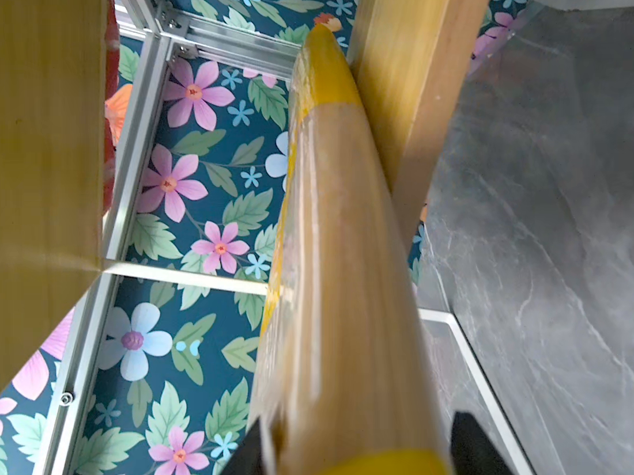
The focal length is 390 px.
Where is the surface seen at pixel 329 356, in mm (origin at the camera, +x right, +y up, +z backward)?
(3, -19, -70)

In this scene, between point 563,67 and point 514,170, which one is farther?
point 514,170

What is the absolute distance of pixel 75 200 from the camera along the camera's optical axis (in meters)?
0.279

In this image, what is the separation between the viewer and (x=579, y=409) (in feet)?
0.722

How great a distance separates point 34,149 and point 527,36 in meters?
0.379

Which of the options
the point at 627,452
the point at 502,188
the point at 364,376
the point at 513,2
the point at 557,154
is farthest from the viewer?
the point at 513,2

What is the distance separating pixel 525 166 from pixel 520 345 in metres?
0.134

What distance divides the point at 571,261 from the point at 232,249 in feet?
1.369

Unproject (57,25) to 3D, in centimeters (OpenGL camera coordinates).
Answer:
(-13.8, 10.8, -22.0)

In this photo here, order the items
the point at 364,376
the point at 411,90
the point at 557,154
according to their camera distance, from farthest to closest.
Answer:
the point at 557,154 > the point at 411,90 > the point at 364,376

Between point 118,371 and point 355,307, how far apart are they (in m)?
0.531

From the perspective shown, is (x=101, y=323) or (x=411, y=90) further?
(x=101, y=323)

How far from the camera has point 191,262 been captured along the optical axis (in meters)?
0.541

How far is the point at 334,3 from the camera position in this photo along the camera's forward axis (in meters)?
0.428

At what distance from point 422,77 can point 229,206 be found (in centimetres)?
46.9

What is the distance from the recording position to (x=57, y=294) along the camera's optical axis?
0.282 m

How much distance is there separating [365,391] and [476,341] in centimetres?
31.4

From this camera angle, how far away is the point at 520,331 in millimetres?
282

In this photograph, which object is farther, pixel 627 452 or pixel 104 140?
pixel 104 140

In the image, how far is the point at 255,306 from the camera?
55.0cm

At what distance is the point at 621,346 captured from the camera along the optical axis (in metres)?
0.196

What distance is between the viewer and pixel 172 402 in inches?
20.86

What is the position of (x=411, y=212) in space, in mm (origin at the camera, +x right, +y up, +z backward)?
(31, 8, -119)
